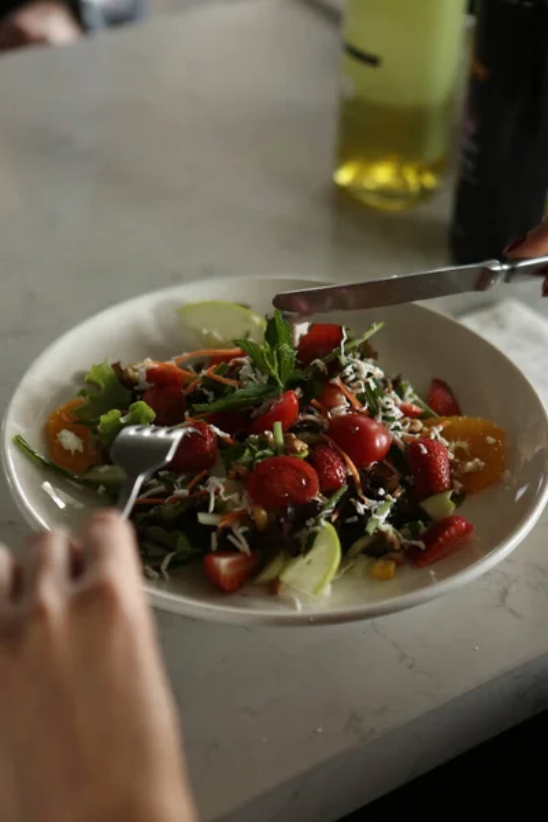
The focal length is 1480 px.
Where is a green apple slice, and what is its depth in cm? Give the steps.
Location: (315, 563)
Edge pixels: (296, 589), (337, 534)
Apparent span = √((337 - 296)² + (589 - 534)²) = 69 px
True span ≈ 3.4 cm
Distance = focal length × true span / apparent span = 1480 × 3.4 / 69 = 72.9 cm
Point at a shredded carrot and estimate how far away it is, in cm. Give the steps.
Location: (208, 354)
Edge pixels: (171, 360), (241, 351)
Apparent span = √((241 - 171)² + (360 - 351)²) = 71 px
True span ≈ 4.2 cm
Distance = focal length × true span / apparent span = 1480 × 4.2 / 71 = 87.5 cm
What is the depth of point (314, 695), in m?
0.733
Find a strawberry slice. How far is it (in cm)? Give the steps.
Location: (282, 482)
Edge pixels: (248, 487), (318, 480)
Apparent span = √((318 - 248)² + (487 - 480)²) = 70 px
True span ≈ 3.6 cm
Distance = focal length × true span / apparent span = 1480 × 3.6 / 70 = 76.1 cm
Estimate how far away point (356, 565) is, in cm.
77.1
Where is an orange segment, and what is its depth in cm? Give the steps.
Location: (474, 450)
Edge pixels: (456, 417), (492, 484)
Apparent span = √((492 - 456)² + (484 - 417)²) = 76 px
True span ≈ 4.3 cm
Distance = focal length × true span / apparent span = 1480 × 4.3 / 76 = 83.7 cm
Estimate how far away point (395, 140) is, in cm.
109.2
